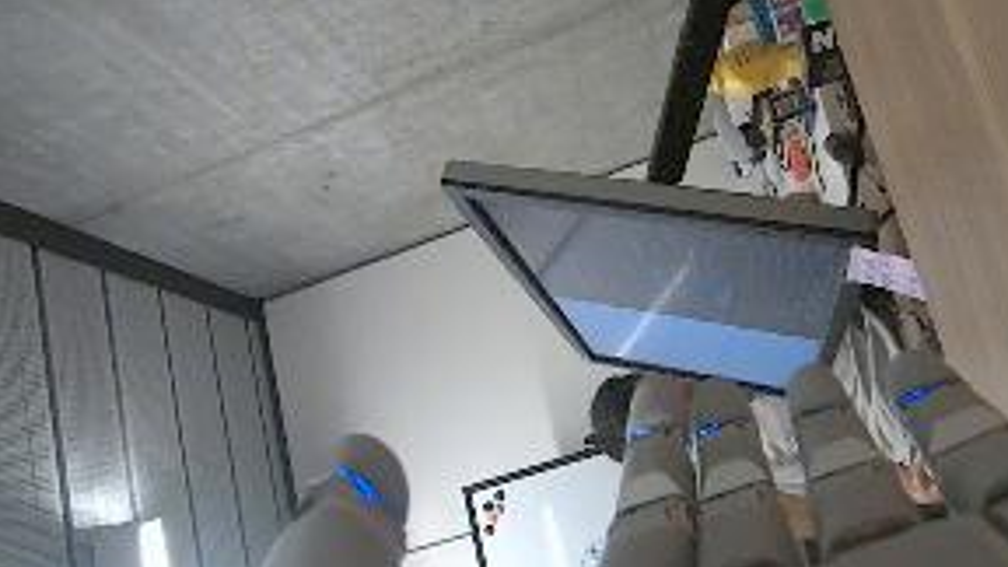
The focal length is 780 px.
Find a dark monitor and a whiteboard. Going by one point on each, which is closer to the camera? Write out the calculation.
Dark monitor: at (687, 281), depth ≈ 79.4 cm
Whiteboard: at (540, 512), depth ≈ 208.7 cm
Compare the depths: 79.4 < 208.7
Closer to the camera: dark monitor
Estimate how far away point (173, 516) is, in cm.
202.0
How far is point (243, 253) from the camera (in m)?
2.352
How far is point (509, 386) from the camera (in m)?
2.471
